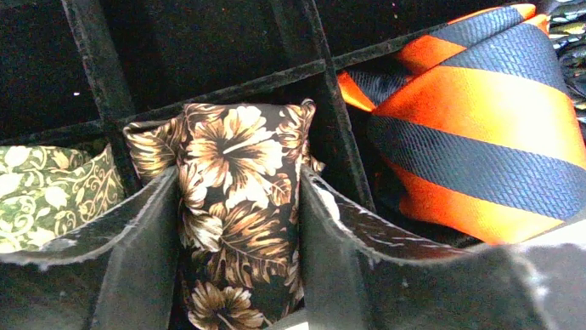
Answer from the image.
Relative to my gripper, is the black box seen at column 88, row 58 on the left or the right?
Left
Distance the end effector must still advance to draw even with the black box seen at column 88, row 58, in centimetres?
2 cm
